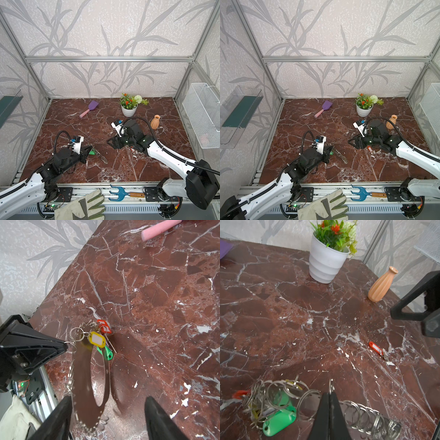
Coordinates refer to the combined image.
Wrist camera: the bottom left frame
TCP lateral offset to the red key at x=104, y=328: 0.001 m left
the yellow key at x=97, y=338 z distance from camera: 0.237 m
the red key at x=104, y=328 z distance from camera: 0.280 m
sideways offset of the yellow key at x=97, y=338 from fingertips: 0.015 m left
